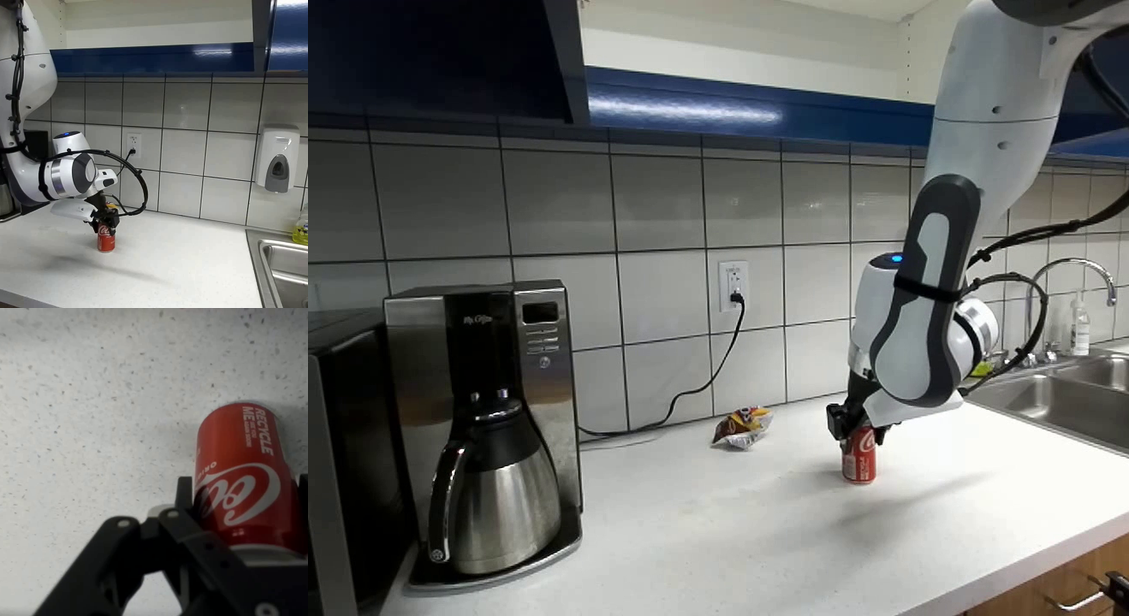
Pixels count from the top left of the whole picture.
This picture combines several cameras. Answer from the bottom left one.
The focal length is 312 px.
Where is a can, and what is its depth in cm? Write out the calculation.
Location: (239, 436)
Edge pixels: (199, 501), (293, 475)
Apparent size = sqrt((293 - 199)^2 + (501 - 475)^2) = 98 px
Actual size: about 4.9 cm
Distance = focal length * actual size / apparent size = 312 * 4.9 / 98 = 15.6 cm
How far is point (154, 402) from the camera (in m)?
0.20
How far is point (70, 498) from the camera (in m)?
0.28
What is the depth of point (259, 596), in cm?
7.3
